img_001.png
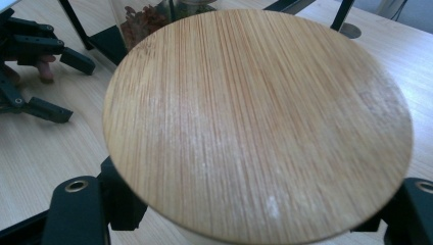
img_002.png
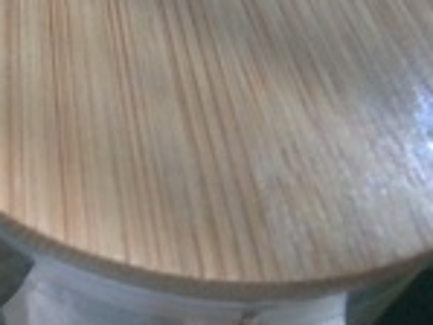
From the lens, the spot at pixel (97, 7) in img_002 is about 0.066m away.
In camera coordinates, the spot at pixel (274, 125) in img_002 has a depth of 0.059m.
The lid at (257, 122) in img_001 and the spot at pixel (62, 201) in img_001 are 0.063m apart.
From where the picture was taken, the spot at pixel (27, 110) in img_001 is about 0.228m away.
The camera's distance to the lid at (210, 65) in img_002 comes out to 0.063m.
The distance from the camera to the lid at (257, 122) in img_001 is 0.064m.
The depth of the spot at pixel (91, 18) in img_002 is 0.065m.
